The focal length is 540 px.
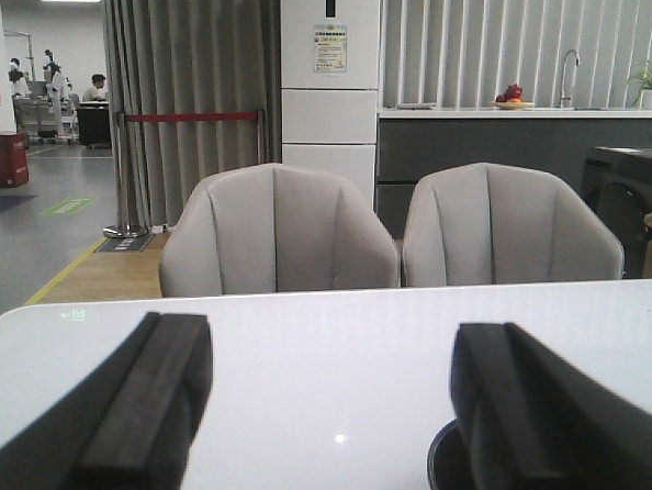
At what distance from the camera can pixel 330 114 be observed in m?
3.053

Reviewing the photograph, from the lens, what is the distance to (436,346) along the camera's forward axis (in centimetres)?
73.2

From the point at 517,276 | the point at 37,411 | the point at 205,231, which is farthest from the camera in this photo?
the point at 517,276

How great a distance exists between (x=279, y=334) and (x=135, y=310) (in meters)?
0.232

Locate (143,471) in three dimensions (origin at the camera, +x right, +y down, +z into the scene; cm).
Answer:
(-2.6, 3.3, 8.0)

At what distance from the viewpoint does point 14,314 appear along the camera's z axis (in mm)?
808

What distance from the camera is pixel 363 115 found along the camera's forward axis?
305.7 centimetres

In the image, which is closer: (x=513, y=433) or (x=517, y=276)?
(x=513, y=433)

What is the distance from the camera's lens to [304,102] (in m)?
3.032

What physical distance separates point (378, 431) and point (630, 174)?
1886 mm

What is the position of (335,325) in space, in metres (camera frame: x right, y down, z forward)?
(0.014, 0.118, 0.793)

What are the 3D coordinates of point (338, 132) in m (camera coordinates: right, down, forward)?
(0.072, -0.645, 3.081)

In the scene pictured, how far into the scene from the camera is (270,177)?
3.897ft

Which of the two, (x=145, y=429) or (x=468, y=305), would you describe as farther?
(x=468, y=305)

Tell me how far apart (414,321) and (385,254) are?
31.3cm

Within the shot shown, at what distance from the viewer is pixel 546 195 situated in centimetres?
121.6

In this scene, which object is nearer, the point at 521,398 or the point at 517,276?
the point at 521,398

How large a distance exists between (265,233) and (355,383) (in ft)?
1.922

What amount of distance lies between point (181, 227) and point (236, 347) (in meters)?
0.423

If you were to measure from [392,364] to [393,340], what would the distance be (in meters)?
0.065

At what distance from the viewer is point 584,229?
1.161 meters

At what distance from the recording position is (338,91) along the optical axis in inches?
118.80

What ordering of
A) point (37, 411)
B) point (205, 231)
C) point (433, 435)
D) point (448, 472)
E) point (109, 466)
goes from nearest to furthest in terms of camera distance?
point (109, 466) → point (448, 472) → point (433, 435) → point (37, 411) → point (205, 231)
